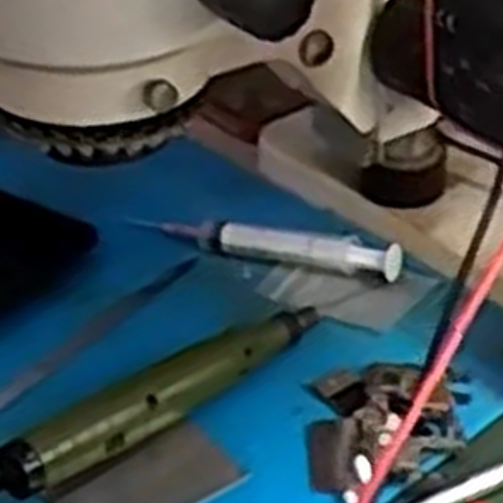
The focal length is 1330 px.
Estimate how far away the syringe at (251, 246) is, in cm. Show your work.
Edges: (129, 220), (402, 265)
Real size ≈ 13.4 cm
Size in the image = √((402 - 129)² + (265 - 220)²) = 277 px
Distance = focal length × real size / size in the image = 1330 × 13.4 / 277 = 64.3 cm
